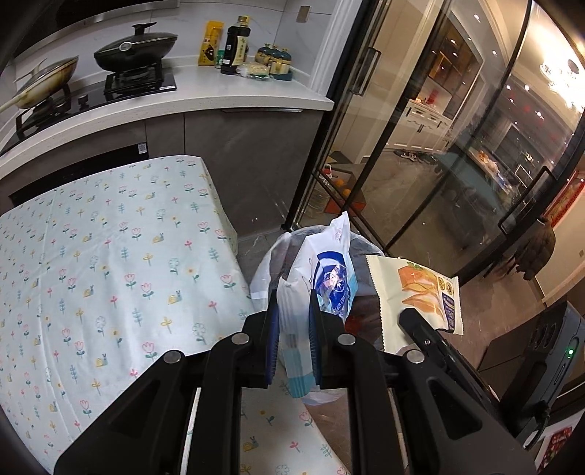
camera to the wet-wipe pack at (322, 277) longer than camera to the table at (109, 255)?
No
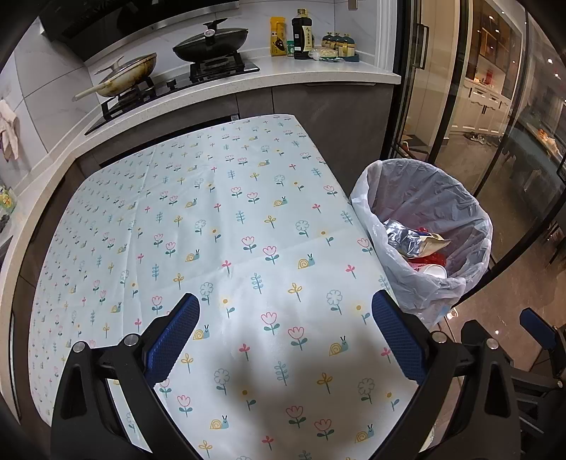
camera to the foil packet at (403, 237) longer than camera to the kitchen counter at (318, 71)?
No
